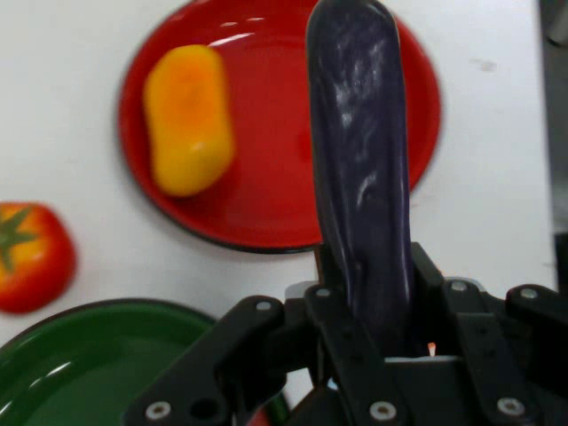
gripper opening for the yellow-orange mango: 6.3 centimeters
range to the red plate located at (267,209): 40.4 centimeters
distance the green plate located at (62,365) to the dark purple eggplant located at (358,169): 27.0 centimeters
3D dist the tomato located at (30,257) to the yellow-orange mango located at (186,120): 13.7 centimeters
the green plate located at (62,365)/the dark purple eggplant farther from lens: the green plate
